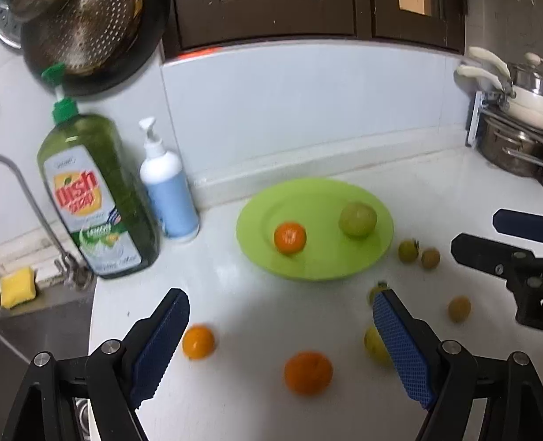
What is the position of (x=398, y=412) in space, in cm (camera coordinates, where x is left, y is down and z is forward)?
(-11.3, 17.4, 17.9)

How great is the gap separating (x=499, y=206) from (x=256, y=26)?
1.848 feet

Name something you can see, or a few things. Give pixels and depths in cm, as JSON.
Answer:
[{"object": "plate", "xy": [372, 260], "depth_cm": 31.0}, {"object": "tabletop", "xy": [240, 427], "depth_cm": 18.8}]

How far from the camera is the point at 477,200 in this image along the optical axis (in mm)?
410

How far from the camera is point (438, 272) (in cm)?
29.9

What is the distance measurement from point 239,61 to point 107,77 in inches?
7.65

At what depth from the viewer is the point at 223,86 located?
37.0 centimetres

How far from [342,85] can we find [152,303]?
457mm

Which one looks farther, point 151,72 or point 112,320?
point 151,72

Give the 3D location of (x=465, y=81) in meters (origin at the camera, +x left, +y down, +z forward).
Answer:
(-0.499, -0.362, 0.499)

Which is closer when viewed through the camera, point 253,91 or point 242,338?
point 242,338

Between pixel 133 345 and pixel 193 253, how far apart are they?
312 millimetres

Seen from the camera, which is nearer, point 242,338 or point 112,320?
point 242,338

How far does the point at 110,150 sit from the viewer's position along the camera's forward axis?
0.879 feet

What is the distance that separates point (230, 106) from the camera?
0.39 metres

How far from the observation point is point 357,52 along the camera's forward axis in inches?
15.59

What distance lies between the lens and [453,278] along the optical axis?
0.946 ft

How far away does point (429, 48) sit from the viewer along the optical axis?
471 millimetres
